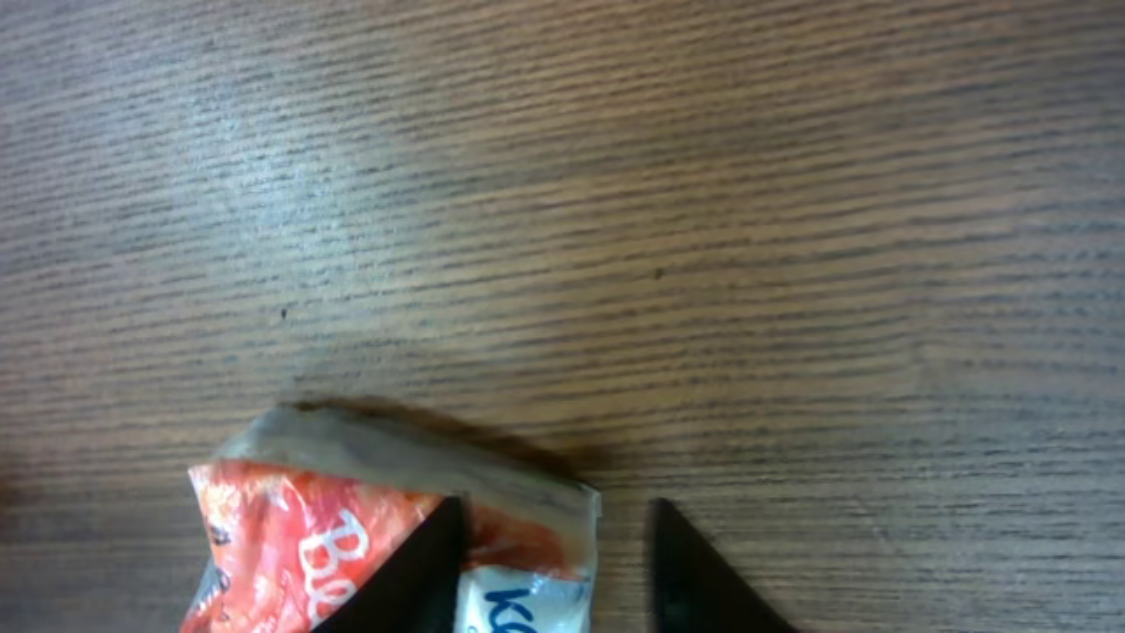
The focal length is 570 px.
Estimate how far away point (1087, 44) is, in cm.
8.6
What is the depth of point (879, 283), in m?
0.098
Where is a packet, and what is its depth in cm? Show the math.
Pixel: (322, 484)
Edge pixels: (204, 519), (596, 519)
Size in pixels = 596 - 204 = 392 px
Physical size ≈ 7.1 cm
Depth = focal length × physical size / size in pixels = 570 × 7.1 / 392 = 10.3 cm
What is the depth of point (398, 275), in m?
0.113
